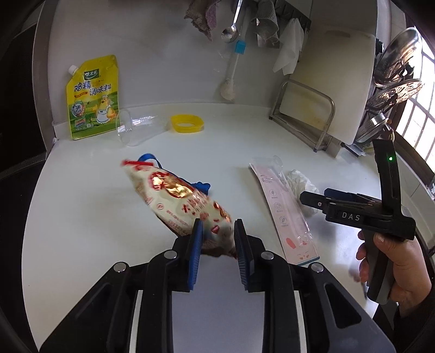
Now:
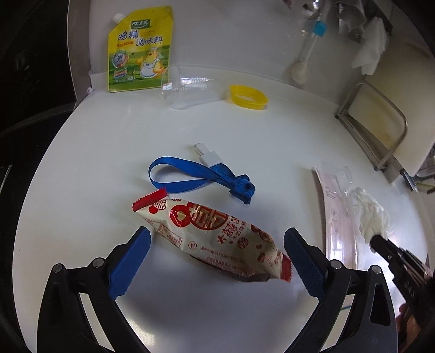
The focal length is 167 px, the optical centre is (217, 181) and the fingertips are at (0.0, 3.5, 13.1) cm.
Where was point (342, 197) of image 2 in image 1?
[279, 179]
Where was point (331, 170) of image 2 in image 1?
[264, 162]
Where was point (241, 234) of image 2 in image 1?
[204, 207]
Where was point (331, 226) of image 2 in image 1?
[273, 202]
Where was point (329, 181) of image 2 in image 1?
[265, 171]
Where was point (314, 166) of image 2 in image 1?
[249, 163]
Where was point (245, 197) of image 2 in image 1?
[204, 190]
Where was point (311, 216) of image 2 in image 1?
[254, 199]
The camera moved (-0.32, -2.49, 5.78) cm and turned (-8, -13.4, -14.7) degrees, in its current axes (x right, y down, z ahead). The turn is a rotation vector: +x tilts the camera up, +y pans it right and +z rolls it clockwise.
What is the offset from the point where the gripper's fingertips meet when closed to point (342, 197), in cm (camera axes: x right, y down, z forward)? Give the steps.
Match in image 1: (279, 179)
Lens distortion: too large to triangulate
Estimated depth: about 17.3 cm
Right of the camera: about 16.5 cm
Down from the camera: about 2.1 cm
From the fingertips = (right, down, depth) - fingertips = (16.5, 2.1, 17.3) - (0.0, 3.5, 13.1) = (16.5, -1.4, 4.2) cm
Between the fingers? no
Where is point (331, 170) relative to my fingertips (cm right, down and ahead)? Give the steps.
Match in image 1: (264, 162)
Lens distortion: too large to triangulate
Estimated depth: about 21.1 cm
Right of the camera: about 17.3 cm
Down from the camera: about -1.8 cm
From the fingertips = (right, down, depth) - fingertips = (17.3, -1.8, 21.1) - (0.0, 3.5, 13.1) = (17.3, -5.3, 8.0) cm
Between the fingers? no
